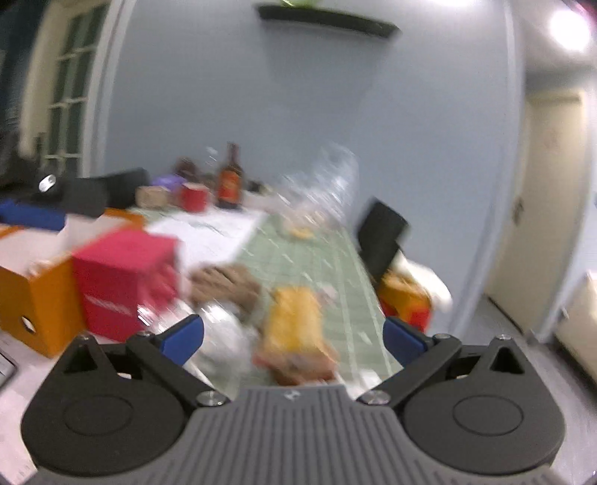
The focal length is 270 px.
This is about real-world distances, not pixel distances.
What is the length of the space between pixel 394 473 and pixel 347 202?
961 mm

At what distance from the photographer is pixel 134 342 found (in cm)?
7.9

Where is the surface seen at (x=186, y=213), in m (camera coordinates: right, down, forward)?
(-0.371, -0.131, 0.914)

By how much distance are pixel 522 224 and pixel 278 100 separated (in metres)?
2.42

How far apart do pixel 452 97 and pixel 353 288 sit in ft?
3.58

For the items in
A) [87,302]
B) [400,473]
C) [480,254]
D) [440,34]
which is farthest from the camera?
[480,254]

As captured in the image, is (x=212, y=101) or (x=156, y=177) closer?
(x=212, y=101)

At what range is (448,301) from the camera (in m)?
0.99

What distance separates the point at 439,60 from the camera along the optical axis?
0.94 metres

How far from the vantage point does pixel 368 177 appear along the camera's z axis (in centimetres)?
115.8

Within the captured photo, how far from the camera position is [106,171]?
1.18 metres

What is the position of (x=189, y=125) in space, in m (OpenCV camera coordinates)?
(-0.465, -0.564, 1.095)

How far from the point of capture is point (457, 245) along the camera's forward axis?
1255mm

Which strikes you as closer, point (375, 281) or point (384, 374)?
point (384, 374)

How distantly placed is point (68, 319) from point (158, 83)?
1211mm

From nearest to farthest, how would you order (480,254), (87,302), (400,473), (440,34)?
(400,473) < (87,302) < (440,34) < (480,254)

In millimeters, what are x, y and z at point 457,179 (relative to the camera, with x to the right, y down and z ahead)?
(777, -344, 1141)

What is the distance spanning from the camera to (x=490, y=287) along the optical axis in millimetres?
2343

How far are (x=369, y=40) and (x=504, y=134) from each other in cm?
82.2

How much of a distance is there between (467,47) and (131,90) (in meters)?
1.67

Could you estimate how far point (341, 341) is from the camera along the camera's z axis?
0.40 m

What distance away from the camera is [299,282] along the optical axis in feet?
1.85

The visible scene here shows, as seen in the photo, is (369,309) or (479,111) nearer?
(369,309)
